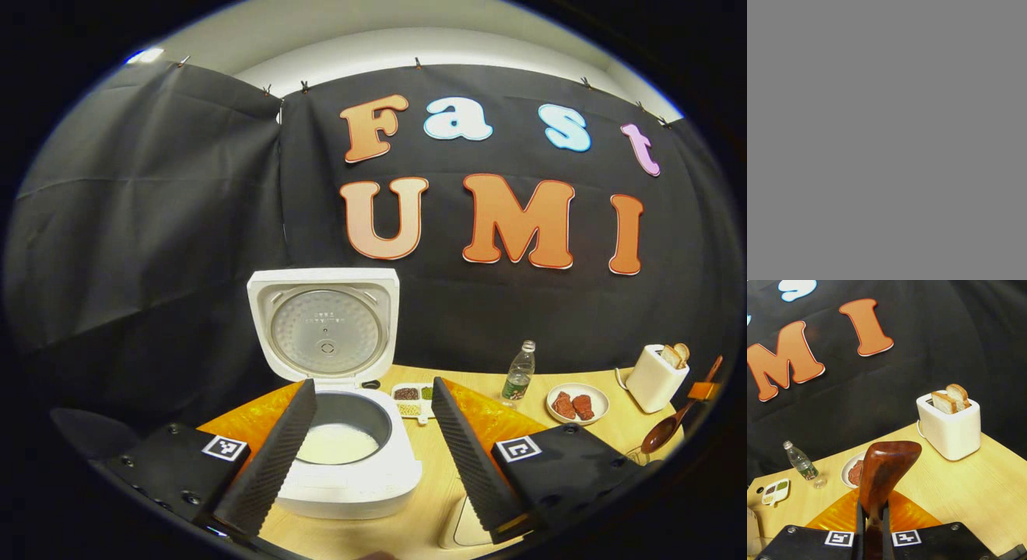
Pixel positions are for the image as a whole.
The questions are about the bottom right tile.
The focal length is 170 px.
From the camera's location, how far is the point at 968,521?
0.247m

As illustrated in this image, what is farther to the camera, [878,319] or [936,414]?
[878,319]

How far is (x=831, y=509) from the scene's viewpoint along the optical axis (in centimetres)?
9.4

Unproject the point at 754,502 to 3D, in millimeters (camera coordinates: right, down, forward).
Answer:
(-599, 452, 467)

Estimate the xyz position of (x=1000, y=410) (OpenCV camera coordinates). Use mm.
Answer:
(629, -50, 743)

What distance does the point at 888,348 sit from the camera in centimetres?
65.3

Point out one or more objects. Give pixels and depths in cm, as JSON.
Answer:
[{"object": "wooden spoon", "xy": [883, 473], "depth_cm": 8.1}]

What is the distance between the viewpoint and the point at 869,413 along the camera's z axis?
0.751m

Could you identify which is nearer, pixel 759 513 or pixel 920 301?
pixel 759 513

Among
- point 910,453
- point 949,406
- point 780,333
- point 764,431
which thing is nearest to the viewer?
point 910,453

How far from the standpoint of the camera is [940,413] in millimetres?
402

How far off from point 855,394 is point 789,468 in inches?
24.56

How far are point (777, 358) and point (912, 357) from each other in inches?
24.07

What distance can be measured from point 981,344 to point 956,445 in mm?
651

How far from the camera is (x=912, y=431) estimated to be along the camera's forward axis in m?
0.679

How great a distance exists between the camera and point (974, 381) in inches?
30.70

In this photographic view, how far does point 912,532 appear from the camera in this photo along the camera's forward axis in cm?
6.9

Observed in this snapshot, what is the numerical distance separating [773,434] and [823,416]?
0.304 meters
